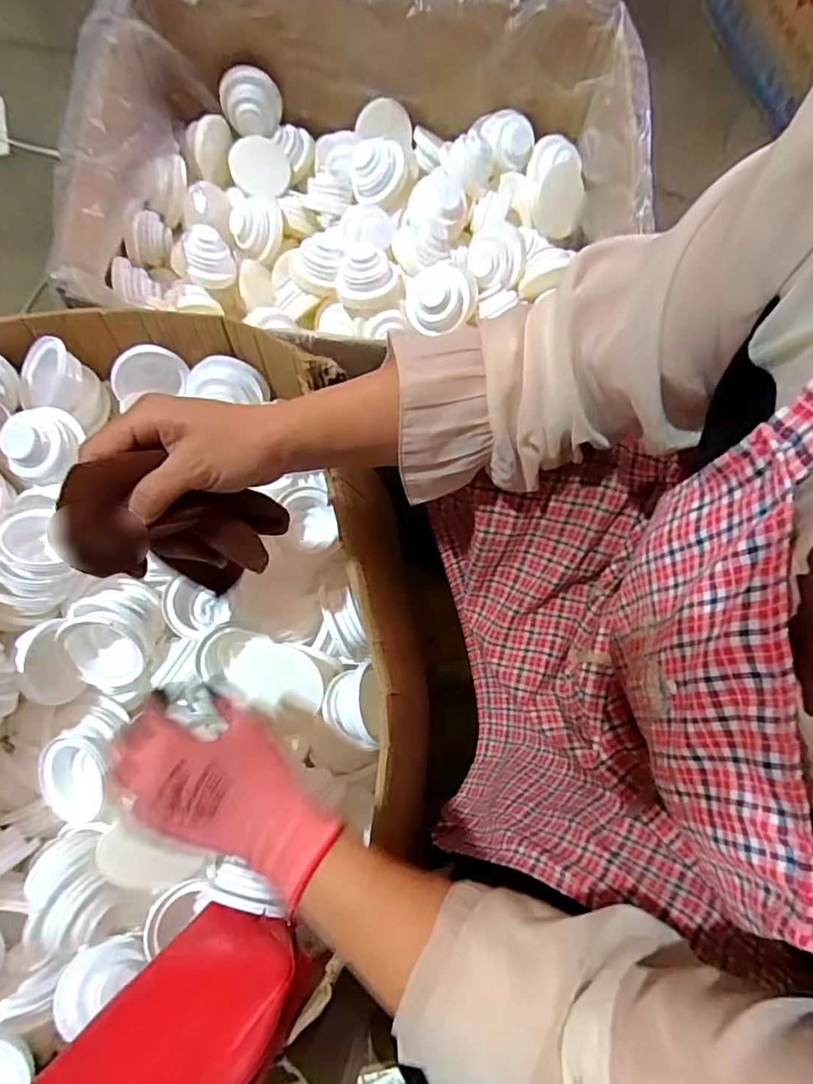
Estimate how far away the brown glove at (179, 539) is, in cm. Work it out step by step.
Edges: (57, 501), (286, 531)
True size ≈ 14.9 cm
Size in pixels = √((286 − 57)² + (531 − 501)²) = 231 px
Focal length ≈ 560 px
Depth = focal length × true size / size in pixels = 560 × 14.9 / 231 = 36.1 cm
